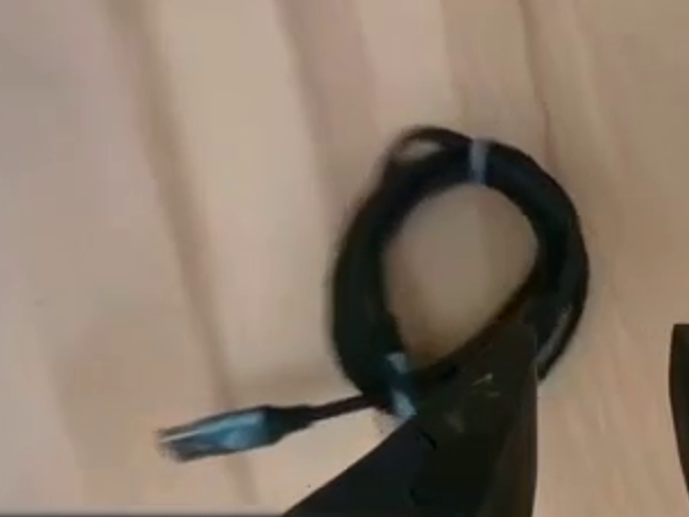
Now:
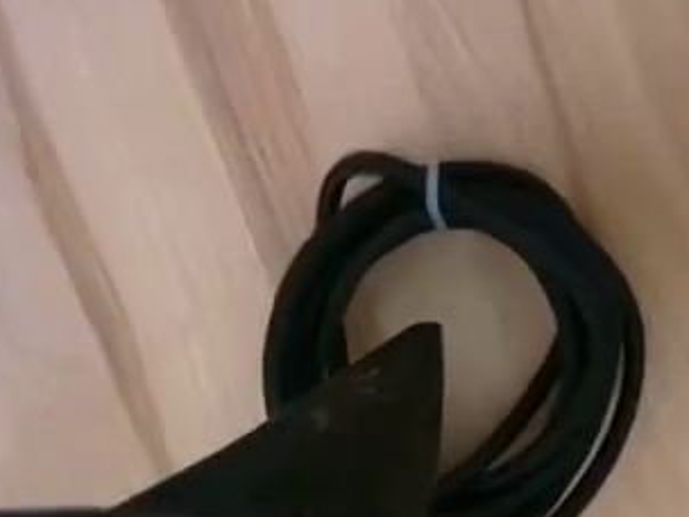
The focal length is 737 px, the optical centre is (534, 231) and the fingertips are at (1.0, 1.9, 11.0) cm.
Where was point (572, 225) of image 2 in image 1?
[557, 191]
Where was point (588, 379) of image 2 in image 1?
[553, 302]
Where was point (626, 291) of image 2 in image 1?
[580, 238]
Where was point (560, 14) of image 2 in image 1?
[550, 45]
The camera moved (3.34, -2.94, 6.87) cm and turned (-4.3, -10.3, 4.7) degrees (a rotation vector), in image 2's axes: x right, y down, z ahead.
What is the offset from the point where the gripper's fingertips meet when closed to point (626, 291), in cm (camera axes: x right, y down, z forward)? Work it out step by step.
Match in image 1: (580, 238)
Lens distortion: small
With the camera's turn undone = (580, 238) rotated by (4.3, 10.3, -4.7) degrees = (714, 172)
Disparity in y = 172 - 291 = -119 px
Pixels from centre = 172 - 231 = -59 px
Depth = (focal length × move down - pixels from centre × move ahead) / disparity = (737 × (-2.94) - (-59) × 6.87) / (-119) = (-2166.78 - (-405.33)) / (-119) = -1761.45 / (-119) = 14.8 cm
Right of the camera = (x - centre x) × depth / focal length = (626 - 534) × 14.8 / 737 = 1.8 cm
Down from the camera = (y - centre y) × depth / focal length = (291 - 231) × 14.8 / 737 = 1.2 cm
From the fingertips = (right, down, depth) - fingertips = (1.8, 1.2, 14.8) - (1.0, 1.9, 11.0) = (0.8, -0.7, 3.8) cm
Is that point where the fingertips would close? no
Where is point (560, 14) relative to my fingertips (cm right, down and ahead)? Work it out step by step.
Match in image 1: (550, 45)
Lens distortion: small
With the camera's turn undone = (550, 45) rotated by (4.3, 10.3, -4.7) degrees = (668, -26)
Disparity in x = 668 - 560 = 108 px
Pixels from centre = 668 - 534 = 134 px
Depth = (focal length × move right - pixels from centre × move ahead) / disparity = (737 × 3.34 - 134 × 6.87) / 108 = (2461.58 - 920.58) / 108 = 1541 / 108 = 14.3 cm
Right of the camera = (x - centre x) × depth / focal length = (560 - 534) × 14.3 / 737 = 0.5 cm
Down from the camera = (y - centre y) × depth / focal length = (14 - 231) × 14.3 / 737 = -4.2 cm
From the fingertips = (right, down, depth) - fingertips = (0.5, -4.2, 14.3) - (1.0, 1.9, 11.0) = (-0.5, -6.1, 3.3) cm
Is that point where the fingertips would close? no
